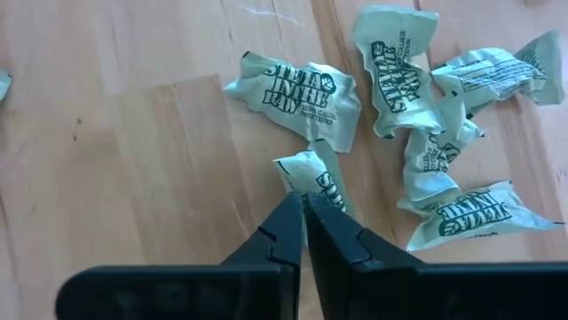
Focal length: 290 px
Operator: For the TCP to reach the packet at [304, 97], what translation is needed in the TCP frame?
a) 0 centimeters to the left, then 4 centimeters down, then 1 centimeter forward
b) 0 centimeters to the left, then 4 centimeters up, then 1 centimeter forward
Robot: b
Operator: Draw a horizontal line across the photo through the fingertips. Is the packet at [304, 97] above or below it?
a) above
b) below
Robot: a
